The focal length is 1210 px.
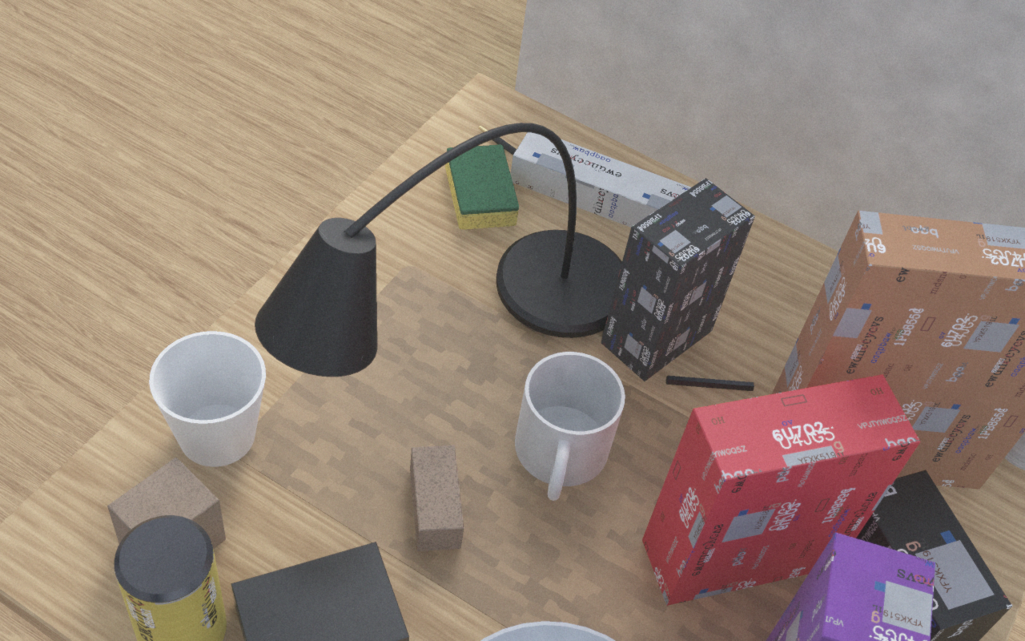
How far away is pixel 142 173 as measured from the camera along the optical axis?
249.1 cm

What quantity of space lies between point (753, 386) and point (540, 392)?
207 mm

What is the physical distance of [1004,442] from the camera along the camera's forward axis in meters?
1.020

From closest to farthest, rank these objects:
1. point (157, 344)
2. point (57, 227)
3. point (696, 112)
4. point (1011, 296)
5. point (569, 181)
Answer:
point (1011, 296) → point (569, 181) → point (696, 112) → point (157, 344) → point (57, 227)

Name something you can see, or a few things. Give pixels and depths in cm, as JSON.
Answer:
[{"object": "plug", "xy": [501, 142], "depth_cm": 128.5}, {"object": "can", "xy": [170, 581], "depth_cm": 81.8}]

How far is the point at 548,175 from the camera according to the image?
1.230m

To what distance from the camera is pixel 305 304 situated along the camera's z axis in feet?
2.711

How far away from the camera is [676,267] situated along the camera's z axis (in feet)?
3.267

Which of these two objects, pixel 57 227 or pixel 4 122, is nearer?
pixel 57 227

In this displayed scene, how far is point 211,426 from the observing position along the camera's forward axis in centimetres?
94.6

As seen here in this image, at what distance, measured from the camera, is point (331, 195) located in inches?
98.68

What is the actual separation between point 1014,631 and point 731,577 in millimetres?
1311

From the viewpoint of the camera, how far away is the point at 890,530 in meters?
0.954

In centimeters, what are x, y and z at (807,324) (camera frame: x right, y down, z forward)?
(23.9, 0.4, 98.4)

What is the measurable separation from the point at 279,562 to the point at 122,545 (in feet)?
0.535

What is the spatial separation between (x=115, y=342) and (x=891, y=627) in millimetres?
1744

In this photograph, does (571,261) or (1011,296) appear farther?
(571,261)

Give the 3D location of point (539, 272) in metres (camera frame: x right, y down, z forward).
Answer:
(0.026, -0.046, 1.161)
